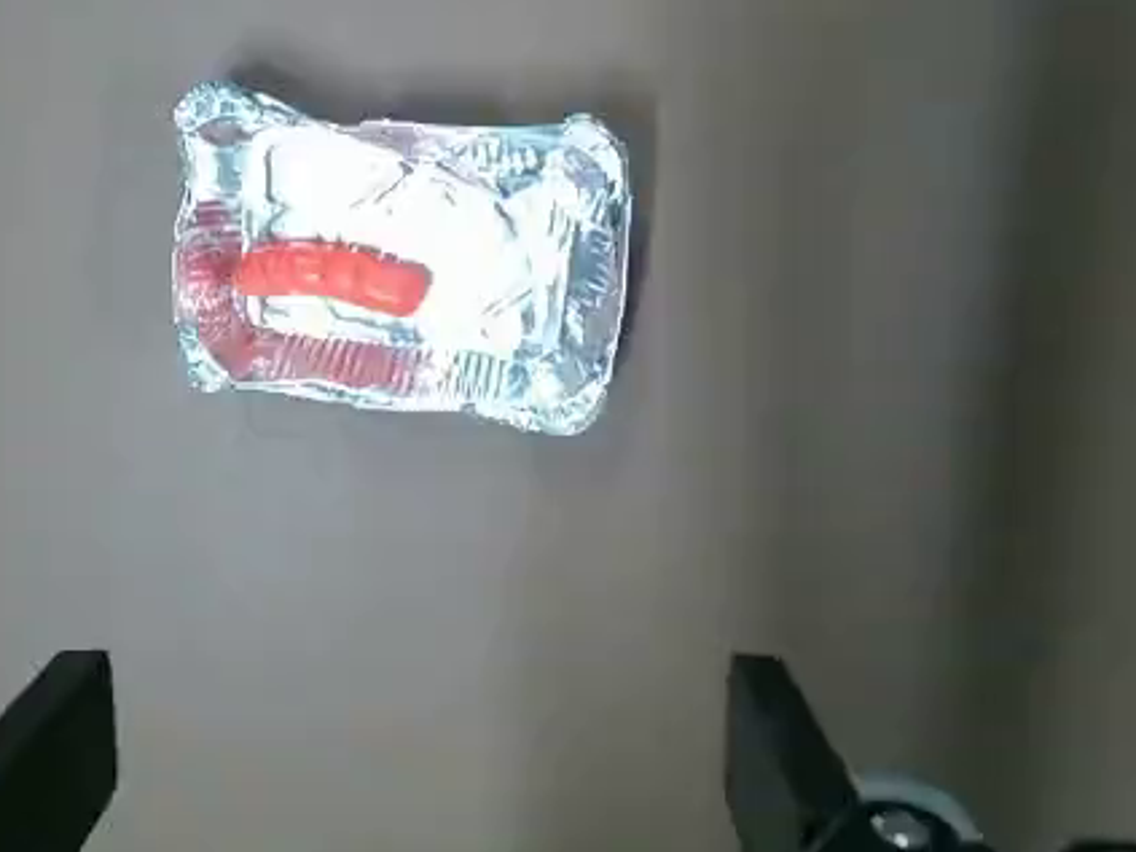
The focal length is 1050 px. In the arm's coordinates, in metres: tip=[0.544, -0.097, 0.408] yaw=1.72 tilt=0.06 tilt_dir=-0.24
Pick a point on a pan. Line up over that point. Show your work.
Pan: at (519, 275)
Going straight down, the gripper lands at: (498, 288)
Offset right in the picture: about 0.011 m
Offset up in the picture: about 0.007 m
Picture right, in the arm's axes = (cos(yaw), sin(yaw)) = (cos(1.72), sin(1.72)) = (-0.149, 0.989)
Picture up, in the arm's axes = (-sin(yaw), cos(yaw)) = (-0.989, -0.149)
Move = offset right * picture right + offset up * picture up = 0.011 * (-0.149, 0.989) + 0.007 * (-0.989, -0.149) = (-0.009, 0.010) m
Target = tip + move = (0.544, -0.097) + (-0.009, 0.010) = (0.535, -0.087) m
Length of the move = sqrt((-0.009)^2 + 0.010^2) = 0.013 m
Lined up already (within 0.02 m)? 0.013 < 0.02, so yes
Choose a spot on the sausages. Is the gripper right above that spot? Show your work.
Sausages: at (331, 275)
Going straight down, the gripper lands at: (498, 288)
Offset right in the picture: about -0.086 m
Offset up in the picture: about 0.007 m
Picture right, in the arm's axes = (cos(yaw), sin(yaw)) = (cos(1.72), sin(1.72)) = (-0.149, 0.989)
Picture up, in the arm's axes = (-sin(yaw), cos(yaw)) = (-0.989, -0.149)
Move = offset right * picture right + offset up * picture up = -0.086 * (-0.149, 0.989) + 0.007 * (-0.989, -0.149) = (0.006, -0.086) m
Target = tip + move = (0.544, -0.097) + (0.006, -0.086) = (0.550, -0.183) m
Length of the move = sqrt(0.006^2 + (-0.086)^2) = 0.086 m
Lined up (within 0.02 m)? 0.086 >= 0.02, so no
